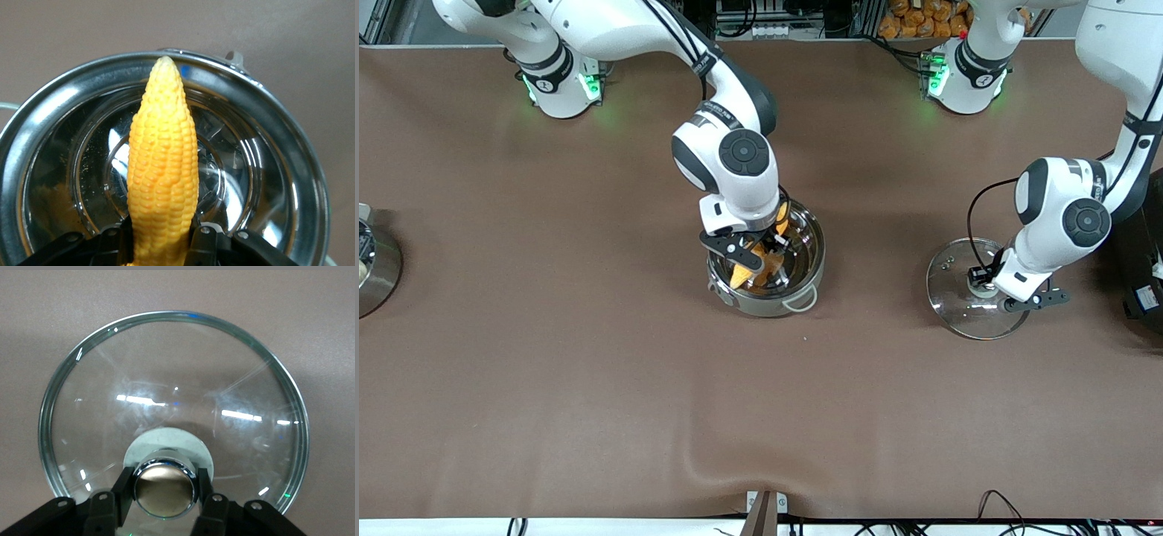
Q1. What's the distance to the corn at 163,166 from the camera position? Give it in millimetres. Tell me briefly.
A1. 115 millimeters, roughly.

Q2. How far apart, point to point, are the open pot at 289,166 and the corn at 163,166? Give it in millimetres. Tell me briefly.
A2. My estimate is 85 millimeters.

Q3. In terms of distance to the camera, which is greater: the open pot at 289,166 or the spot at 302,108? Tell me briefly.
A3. That would be the spot at 302,108.

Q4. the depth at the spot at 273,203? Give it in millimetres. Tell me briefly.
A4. Its depth is about 162 millimeters.

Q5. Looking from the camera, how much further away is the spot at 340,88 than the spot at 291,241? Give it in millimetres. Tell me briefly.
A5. The spot at 340,88 is 109 millimeters farther back.

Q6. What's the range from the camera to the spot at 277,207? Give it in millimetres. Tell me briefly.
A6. The depth is 159 millimeters.

